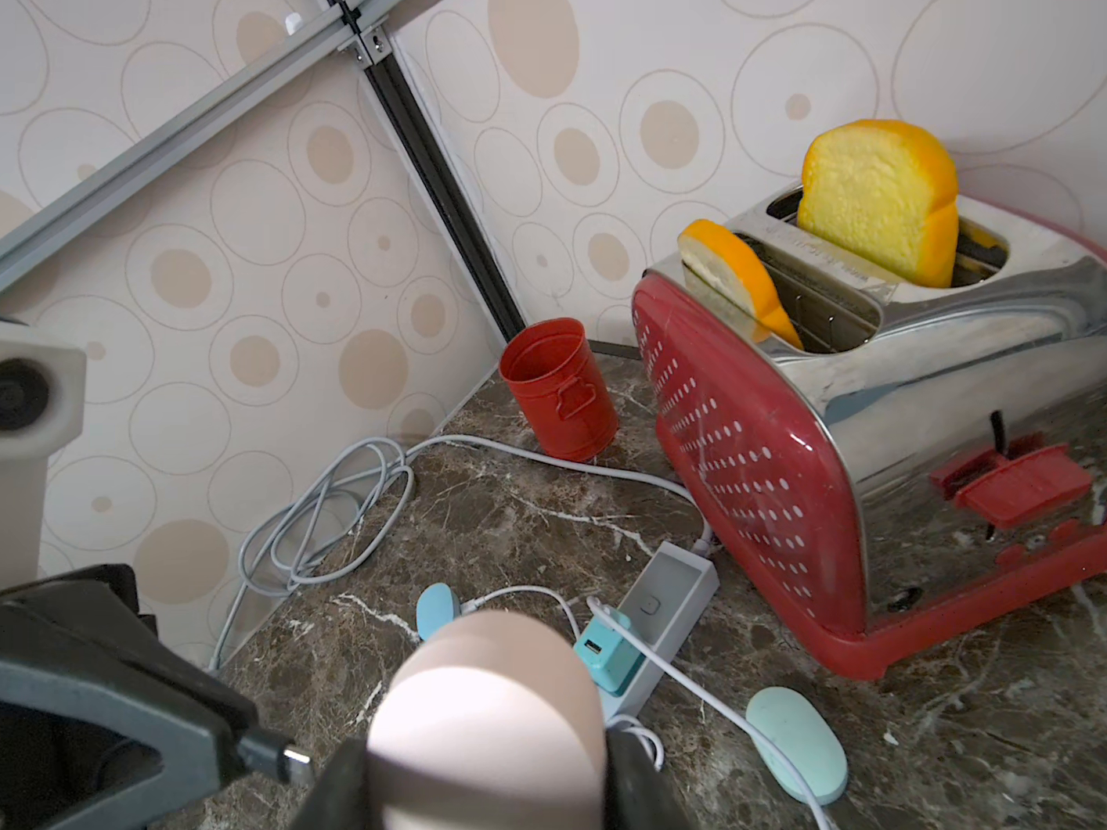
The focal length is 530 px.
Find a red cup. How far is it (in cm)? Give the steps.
Position in the image: (564, 375)
Edges: (532, 325), (583, 461)
Size in pixels = √((583 − 532)² + (461 − 325)²) = 145 px
True size ≈ 14.8 cm
Depth = focal length × true size ÷ size in pixels = 530 × 14.8 ÷ 145 = 54.1 cm
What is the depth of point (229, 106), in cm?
54.0
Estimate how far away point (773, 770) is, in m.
0.303
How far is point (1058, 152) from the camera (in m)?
0.321
